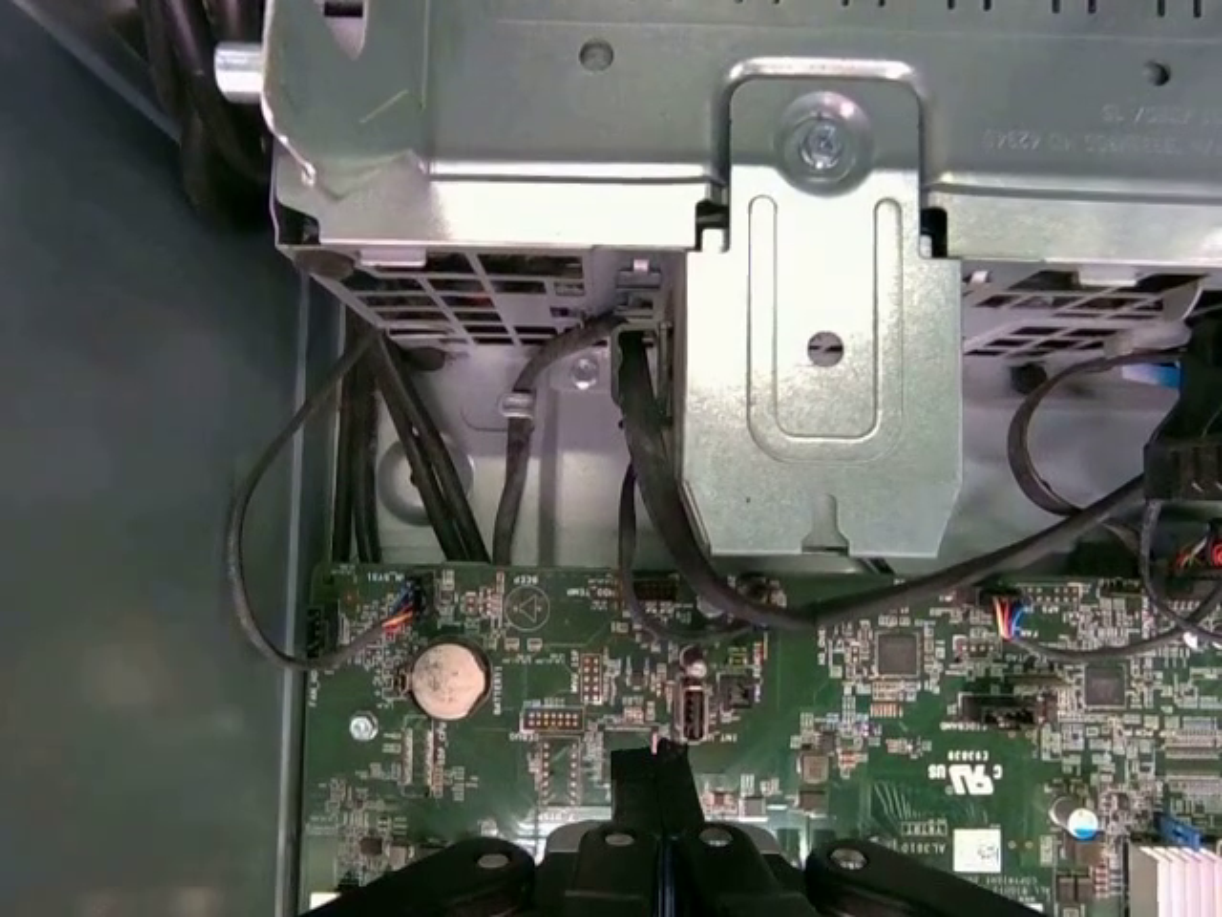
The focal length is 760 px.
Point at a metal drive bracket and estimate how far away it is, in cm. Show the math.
Location: (816, 373)
Opposite edges: (819, 60), (819, 547)
Size in pixels = 547 − 60 = 487 px
True size ≈ 8.6 cm
Distance = focal length × true size ÷ size in pixels = 760 × 8.6 ÷ 487 = 13.4 cm
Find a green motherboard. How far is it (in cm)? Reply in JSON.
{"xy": [905, 730], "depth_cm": 20.7}
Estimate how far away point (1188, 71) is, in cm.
13.3
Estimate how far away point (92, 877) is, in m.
0.125
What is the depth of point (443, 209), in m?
0.133
